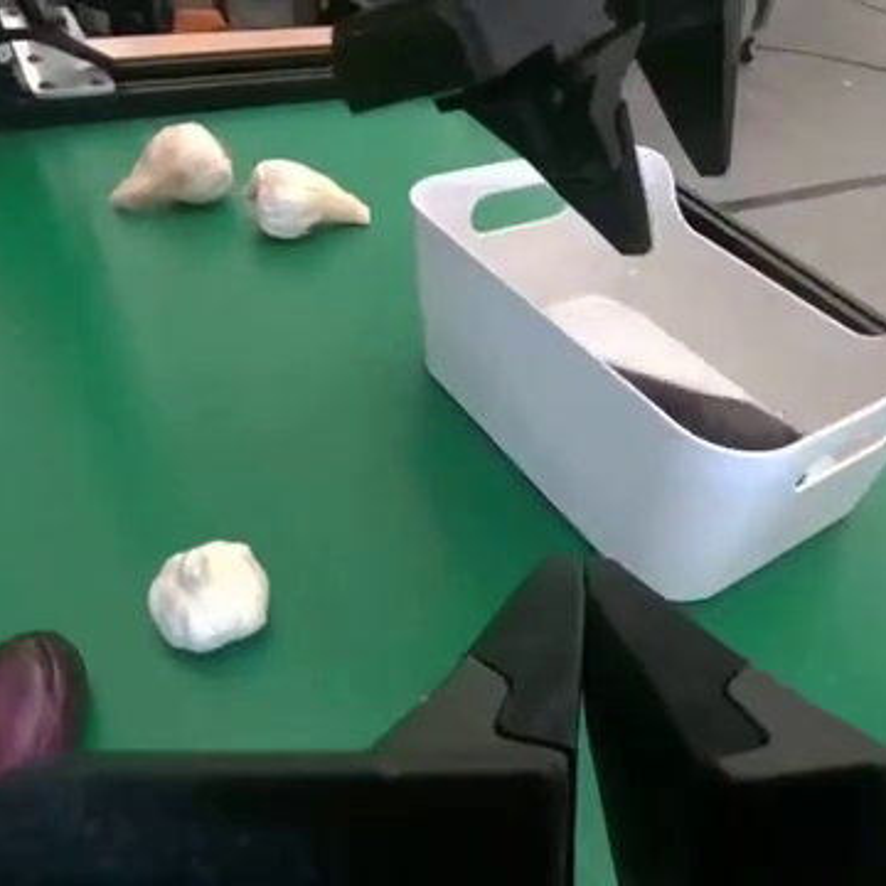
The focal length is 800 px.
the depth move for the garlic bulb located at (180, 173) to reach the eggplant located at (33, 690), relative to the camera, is closer
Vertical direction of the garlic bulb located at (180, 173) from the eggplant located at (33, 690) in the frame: up
